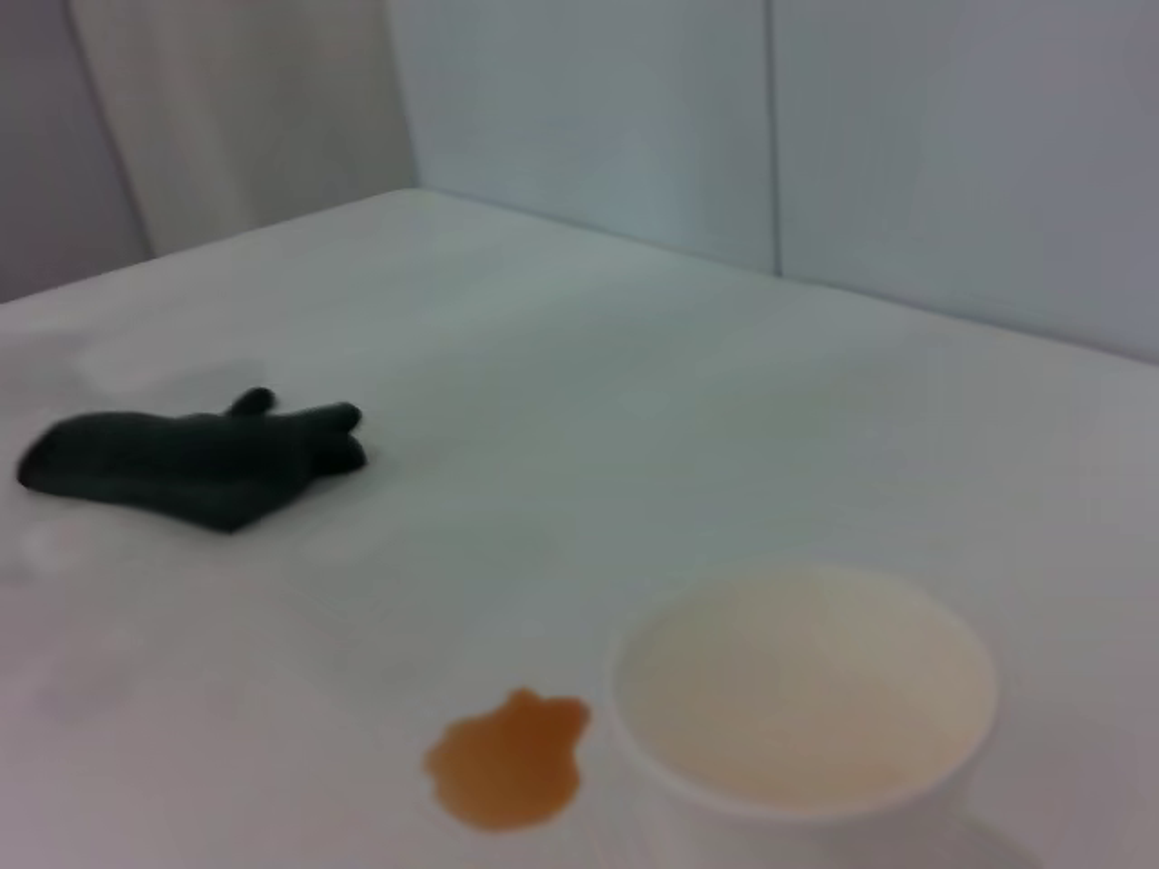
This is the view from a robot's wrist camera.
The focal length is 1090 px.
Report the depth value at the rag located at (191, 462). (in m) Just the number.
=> 0.446
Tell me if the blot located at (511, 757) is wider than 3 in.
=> No.
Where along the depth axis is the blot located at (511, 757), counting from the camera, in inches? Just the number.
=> 12.5
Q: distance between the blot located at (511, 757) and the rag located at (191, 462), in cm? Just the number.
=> 20.6
